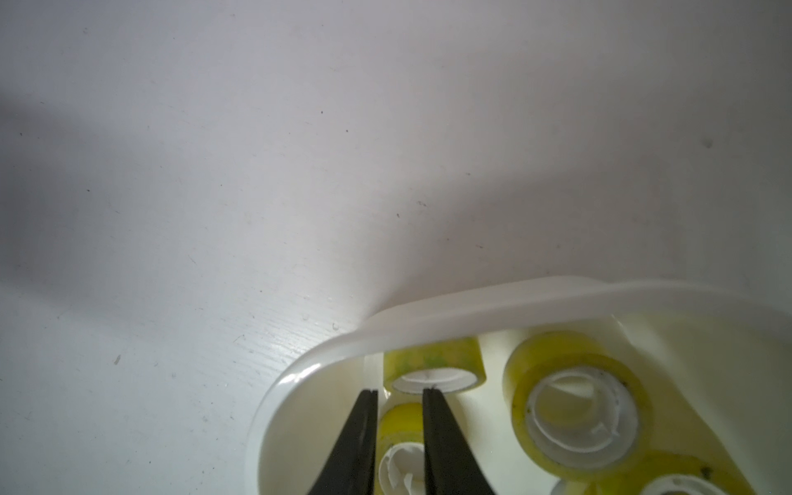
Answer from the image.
Prompt: How far must you still advance to be level with the roll located at (400,432) in cm? Answer in a sentence.
Response: To be level with the roll located at (400,432), the gripper must still advance 1.7 centimetres.

Prompt: side-to-side offset of the roll located at (400,432) from fingertips
Answer in cm. Answer in a sentence.
Response: Lining my fingers up with the roll located at (400,432) takes a sideways move of 0.1 centimetres to the right.

